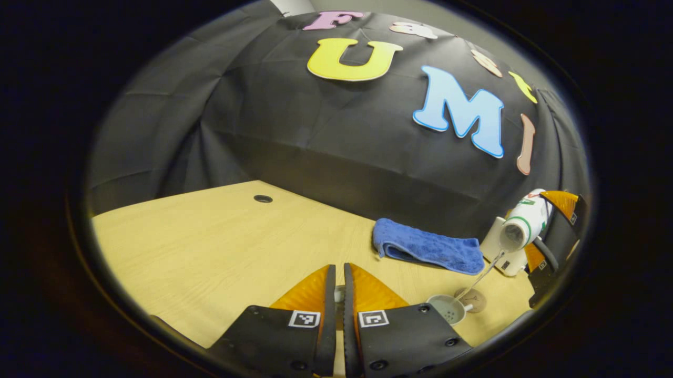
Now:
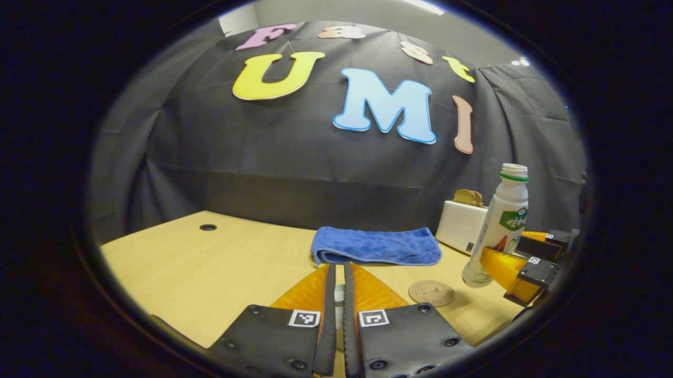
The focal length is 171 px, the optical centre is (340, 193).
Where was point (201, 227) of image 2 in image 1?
[255, 197]
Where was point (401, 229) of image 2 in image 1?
[454, 235]
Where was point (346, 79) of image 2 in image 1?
[426, 76]
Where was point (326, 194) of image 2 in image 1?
[393, 186]
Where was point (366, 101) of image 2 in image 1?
[445, 102]
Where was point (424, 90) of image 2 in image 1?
[498, 103]
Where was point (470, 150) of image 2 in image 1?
[527, 171]
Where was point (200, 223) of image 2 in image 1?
[254, 193]
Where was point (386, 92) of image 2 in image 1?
[464, 97]
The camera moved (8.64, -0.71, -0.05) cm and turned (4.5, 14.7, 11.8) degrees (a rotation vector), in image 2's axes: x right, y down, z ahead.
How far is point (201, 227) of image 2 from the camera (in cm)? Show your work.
Same point in image 1: (255, 197)
Lens distortion: too large to triangulate
Depth by eye ~ 45.6 cm
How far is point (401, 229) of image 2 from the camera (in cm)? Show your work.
Same point in image 1: (454, 235)
Lens distortion: too large to triangulate
Depth by eye ~ 70.1 cm
